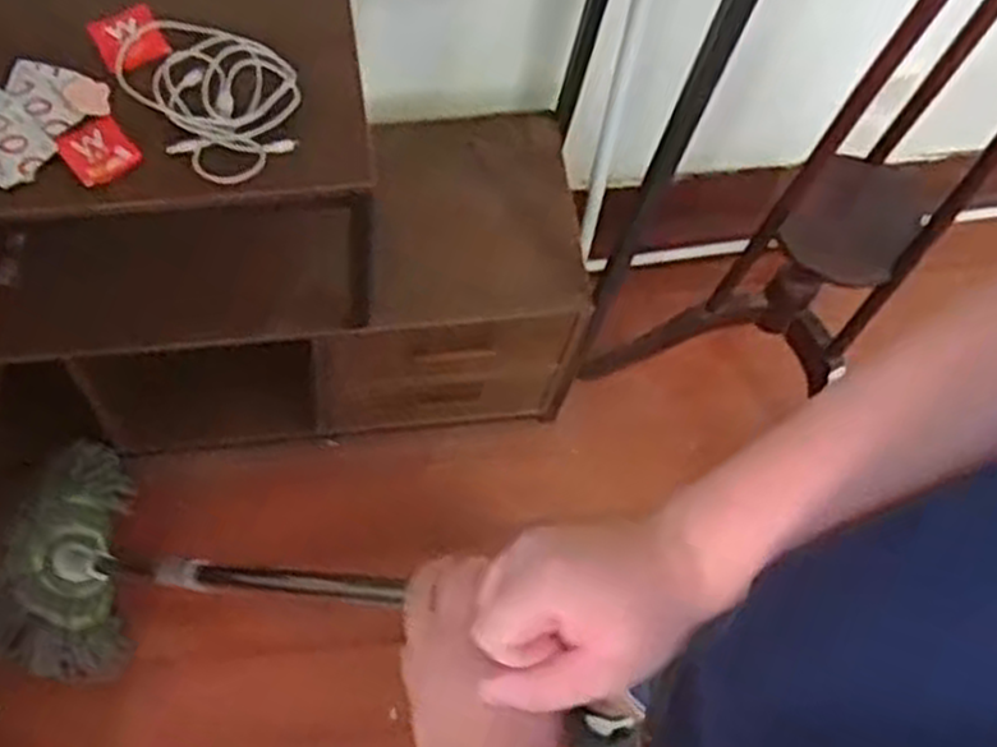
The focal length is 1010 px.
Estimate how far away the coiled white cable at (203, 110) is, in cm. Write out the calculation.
Endpoints: (162, 58), (293, 153)
Real size ~ 15.4 cm
Size in the image = sqrt((293 - 162)**2 + (153 - 58)**2) = 162 px
Depth = focal length * real size / size in the image = 1010 * 15.4 / 162 = 96.0 cm
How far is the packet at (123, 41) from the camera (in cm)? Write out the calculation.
Endpoints: (97, 53), (162, 28)
Real size ~ 6.8 cm
Size in the image = sqrt((162 - 97)**2 + (53 - 28)**2) = 70 px
Depth = focal length * real size / size in the image = 1010 * 6.8 / 70 = 98.1 cm
